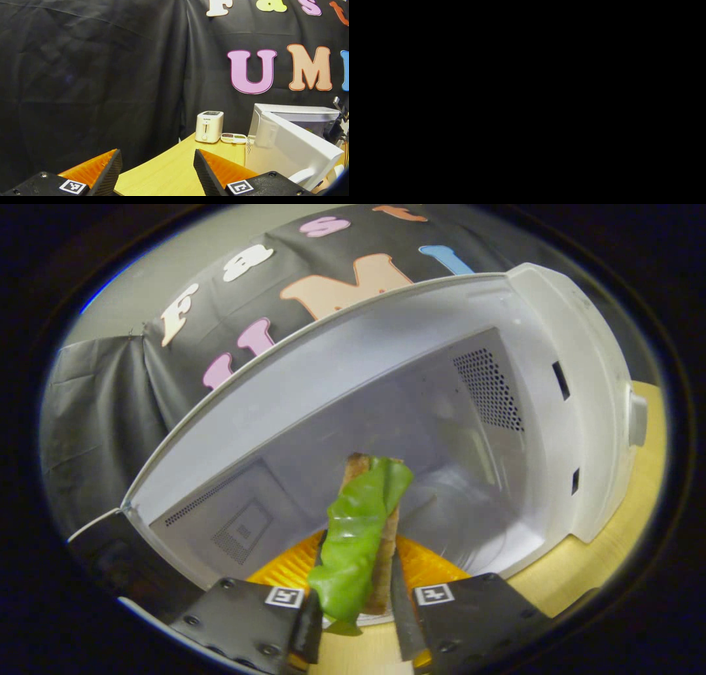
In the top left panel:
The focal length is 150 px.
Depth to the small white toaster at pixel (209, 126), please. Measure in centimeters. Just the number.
69.6
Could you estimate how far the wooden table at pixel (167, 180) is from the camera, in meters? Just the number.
0.377
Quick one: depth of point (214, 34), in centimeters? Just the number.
89.7
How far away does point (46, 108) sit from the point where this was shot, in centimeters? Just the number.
30.7
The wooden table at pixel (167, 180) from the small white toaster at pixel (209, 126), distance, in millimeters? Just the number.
391
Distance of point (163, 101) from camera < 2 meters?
Yep.
